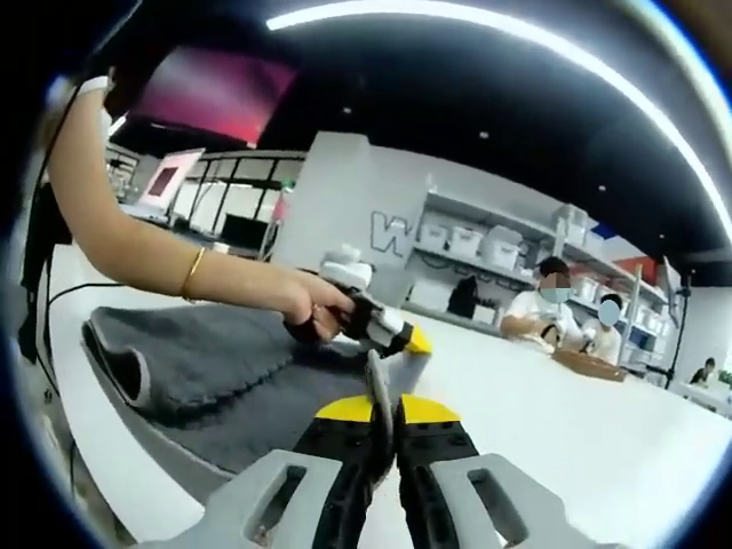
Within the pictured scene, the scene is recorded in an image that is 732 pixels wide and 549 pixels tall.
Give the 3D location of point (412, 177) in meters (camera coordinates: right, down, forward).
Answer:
(0.427, -1.303, 2.771)

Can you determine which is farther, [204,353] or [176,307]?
[176,307]

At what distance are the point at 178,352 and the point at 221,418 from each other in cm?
11.6

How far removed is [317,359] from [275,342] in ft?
0.23

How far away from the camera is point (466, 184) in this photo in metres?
2.66

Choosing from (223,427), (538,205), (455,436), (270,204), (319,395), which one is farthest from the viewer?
(270,204)

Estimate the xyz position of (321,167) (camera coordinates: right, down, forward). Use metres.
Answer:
(-0.767, -1.571, 2.953)

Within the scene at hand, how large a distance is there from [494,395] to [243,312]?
492 millimetres

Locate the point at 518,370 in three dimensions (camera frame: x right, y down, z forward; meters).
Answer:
(0.400, 0.250, 0.565)

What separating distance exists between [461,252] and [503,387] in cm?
186.9

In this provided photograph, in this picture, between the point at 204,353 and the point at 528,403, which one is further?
the point at 528,403

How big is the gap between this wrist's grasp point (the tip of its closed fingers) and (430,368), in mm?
334

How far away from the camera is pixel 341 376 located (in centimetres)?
29.9

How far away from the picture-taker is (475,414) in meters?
0.28

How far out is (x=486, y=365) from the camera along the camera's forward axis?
21.28 inches

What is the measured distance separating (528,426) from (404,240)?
2.61 metres

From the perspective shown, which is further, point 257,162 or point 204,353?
point 257,162

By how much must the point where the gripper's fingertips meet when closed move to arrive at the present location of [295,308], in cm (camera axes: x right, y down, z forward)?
(-11.2, -2.3, 15.3)

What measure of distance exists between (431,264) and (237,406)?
2.37 m

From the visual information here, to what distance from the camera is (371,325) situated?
0.33 m

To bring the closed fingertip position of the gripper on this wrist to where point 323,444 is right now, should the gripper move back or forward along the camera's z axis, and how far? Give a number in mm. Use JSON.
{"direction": "back", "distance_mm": 63}

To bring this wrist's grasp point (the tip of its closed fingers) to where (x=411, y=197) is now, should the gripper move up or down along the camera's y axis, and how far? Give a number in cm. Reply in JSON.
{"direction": "up", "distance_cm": 108.7}

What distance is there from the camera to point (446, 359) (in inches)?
20.21

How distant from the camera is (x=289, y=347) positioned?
1.101ft

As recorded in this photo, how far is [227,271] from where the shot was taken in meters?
0.24

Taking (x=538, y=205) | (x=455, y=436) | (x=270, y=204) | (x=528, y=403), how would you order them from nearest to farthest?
(x=455, y=436), (x=528, y=403), (x=538, y=205), (x=270, y=204)

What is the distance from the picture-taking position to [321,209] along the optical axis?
9.590ft
